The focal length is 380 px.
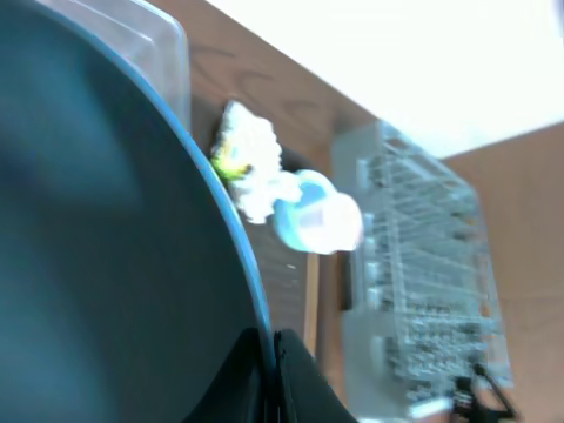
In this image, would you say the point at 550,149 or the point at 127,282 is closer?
the point at 127,282

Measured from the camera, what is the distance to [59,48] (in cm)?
10.1

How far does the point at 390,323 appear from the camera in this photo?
1.822ft

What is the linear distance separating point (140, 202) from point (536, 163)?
1.109 m

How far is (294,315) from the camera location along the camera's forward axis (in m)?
0.525

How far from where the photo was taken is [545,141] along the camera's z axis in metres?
0.977

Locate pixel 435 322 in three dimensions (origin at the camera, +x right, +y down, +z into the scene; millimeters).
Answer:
(293, 213, 743)

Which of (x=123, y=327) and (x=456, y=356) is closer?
(x=123, y=327)

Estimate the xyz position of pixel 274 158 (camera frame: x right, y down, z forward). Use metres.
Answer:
(-0.011, -0.072, 0.517)

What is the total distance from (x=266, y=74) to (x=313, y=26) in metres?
0.109

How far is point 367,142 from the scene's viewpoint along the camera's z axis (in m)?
0.653

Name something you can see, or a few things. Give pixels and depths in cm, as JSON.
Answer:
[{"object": "plate", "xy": [40, 235], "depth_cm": 12.7}]

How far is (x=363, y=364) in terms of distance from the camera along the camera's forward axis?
1.853 ft

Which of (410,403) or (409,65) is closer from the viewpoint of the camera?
(410,403)

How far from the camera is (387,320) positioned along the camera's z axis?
55.9 cm

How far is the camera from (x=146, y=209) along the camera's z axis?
0.377 ft

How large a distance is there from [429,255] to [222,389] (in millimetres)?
794

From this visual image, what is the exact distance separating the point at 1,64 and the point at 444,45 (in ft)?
2.403
